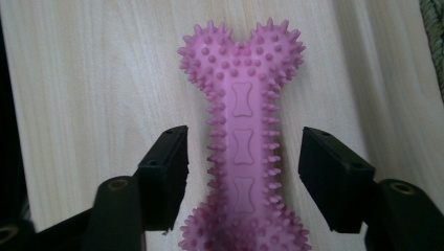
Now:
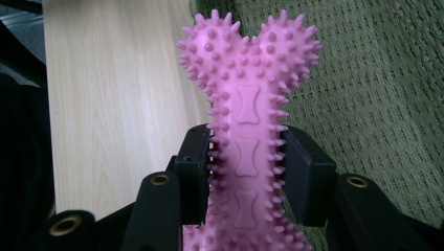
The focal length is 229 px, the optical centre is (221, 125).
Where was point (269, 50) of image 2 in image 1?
moved
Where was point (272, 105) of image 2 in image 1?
moved
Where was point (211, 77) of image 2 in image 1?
moved
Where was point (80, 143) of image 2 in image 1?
[75, 65]
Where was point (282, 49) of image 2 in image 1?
moved
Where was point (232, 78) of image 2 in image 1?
moved
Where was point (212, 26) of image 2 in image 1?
moved
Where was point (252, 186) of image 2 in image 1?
moved
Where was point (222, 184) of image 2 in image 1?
moved
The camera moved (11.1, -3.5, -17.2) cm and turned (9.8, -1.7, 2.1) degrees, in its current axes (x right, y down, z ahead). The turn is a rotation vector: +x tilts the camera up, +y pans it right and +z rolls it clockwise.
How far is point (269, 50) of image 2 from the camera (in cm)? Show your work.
In image 1: it moved, so can't triangulate
Estimated depth ≈ 7.4 cm
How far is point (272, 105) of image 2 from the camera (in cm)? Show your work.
In image 1: it moved, so can't triangulate
Estimated depth ≈ 7.7 cm
